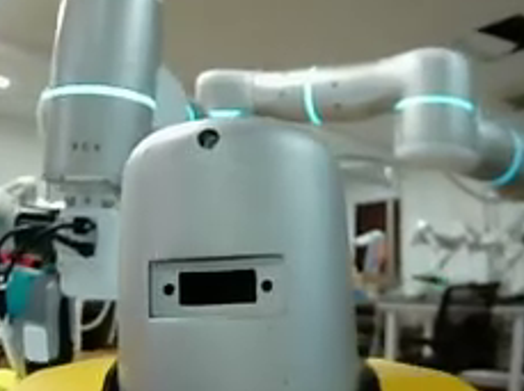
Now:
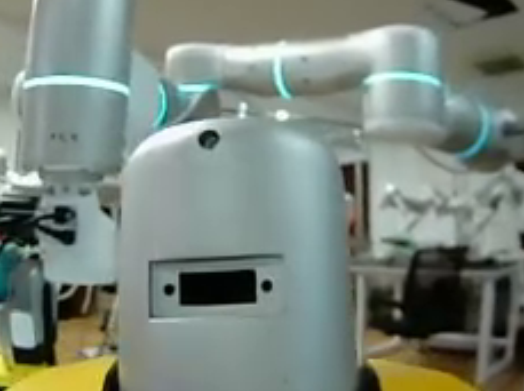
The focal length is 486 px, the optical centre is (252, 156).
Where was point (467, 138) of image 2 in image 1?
[500, 165]
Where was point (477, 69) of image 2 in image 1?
[508, 104]
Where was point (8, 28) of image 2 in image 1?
[41, 58]
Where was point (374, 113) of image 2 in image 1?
[405, 139]
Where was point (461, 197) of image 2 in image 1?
[493, 234]
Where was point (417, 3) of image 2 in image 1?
[448, 35]
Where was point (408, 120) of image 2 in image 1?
[439, 144]
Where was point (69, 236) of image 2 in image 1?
[88, 248]
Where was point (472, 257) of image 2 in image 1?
[503, 293]
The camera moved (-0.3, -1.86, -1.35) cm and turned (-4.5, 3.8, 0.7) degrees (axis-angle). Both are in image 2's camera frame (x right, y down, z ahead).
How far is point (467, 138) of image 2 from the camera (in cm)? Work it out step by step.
Match in image 1: (500, 165)
Lens distortion: too large to triangulate
Estimated depth ≈ 82.5 cm
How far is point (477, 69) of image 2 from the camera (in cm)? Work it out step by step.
Match in image 1: (508, 104)
Lens distortion: too large to triangulate
Estimated depth ≈ 442.0 cm
